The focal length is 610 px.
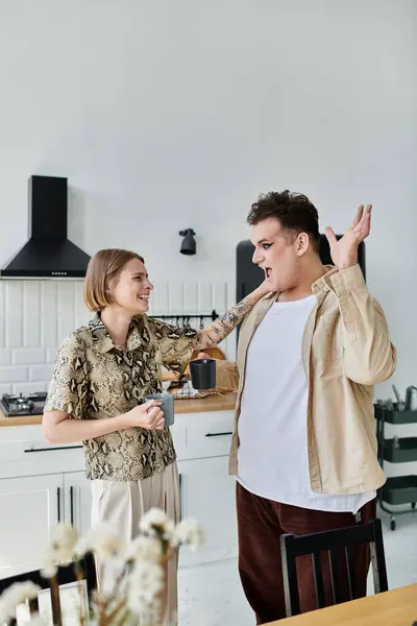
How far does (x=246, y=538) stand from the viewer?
2039 millimetres

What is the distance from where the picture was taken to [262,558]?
201 cm

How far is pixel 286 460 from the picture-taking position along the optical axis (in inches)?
73.0

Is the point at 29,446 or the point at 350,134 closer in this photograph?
the point at 29,446

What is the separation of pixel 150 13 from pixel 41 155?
1.16m

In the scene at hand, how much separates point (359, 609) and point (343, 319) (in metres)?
0.72

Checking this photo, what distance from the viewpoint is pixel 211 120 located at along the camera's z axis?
13.0ft

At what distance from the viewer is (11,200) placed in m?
3.46

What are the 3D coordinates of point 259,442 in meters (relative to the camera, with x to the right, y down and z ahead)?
(0.16, 0.41, 1.93)

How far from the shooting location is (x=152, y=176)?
383 centimetres

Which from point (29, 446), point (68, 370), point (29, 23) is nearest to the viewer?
point (68, 370)

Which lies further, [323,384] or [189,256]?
[189,256]

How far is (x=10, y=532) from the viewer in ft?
9.38

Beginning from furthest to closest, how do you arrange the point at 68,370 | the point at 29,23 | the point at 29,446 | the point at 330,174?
the point at 330,174 → the point at 29,23 → the point at 29,446 → the point at 68,370

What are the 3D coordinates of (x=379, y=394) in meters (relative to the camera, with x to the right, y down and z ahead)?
(1.24, 0.59, 4.39)

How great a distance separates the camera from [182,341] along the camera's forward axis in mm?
2123

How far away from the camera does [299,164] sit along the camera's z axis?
4215 millimetres

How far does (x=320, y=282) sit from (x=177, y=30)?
271 cm

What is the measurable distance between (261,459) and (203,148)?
2.55 m

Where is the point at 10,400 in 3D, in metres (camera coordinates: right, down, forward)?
(-1.05, 0.46, 3.22)

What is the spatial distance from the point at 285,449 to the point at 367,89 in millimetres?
3403

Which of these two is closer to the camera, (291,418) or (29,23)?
(291,418)

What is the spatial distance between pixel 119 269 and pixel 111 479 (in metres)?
0.63
